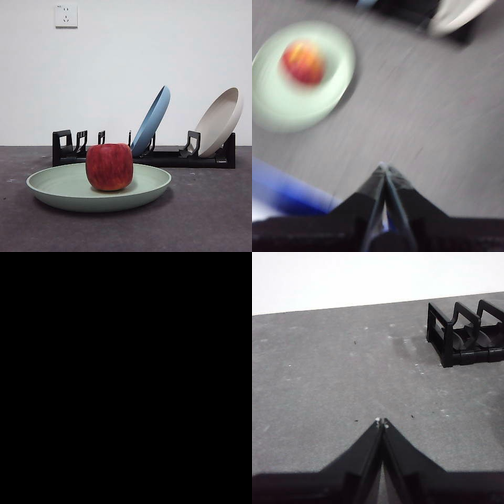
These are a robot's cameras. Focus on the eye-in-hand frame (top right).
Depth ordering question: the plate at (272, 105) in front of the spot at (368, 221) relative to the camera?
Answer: no
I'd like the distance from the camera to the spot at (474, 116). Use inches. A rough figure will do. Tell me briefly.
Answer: The spot at (474, 116) sits 17 inches from the camera.
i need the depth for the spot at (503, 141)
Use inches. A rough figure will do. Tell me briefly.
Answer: From where the picture was taken, the spot at (503, 141) is about 16 inches away.
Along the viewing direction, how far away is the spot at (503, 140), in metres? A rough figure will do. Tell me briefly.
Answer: From where the picture was taken, the spot at (503, 140) is about 0.41 metres away.
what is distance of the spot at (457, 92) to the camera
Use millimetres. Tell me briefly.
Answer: The camera is separated from the spot at (457, 92) by 448 millimetres.
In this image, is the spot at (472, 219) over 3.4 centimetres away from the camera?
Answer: yes
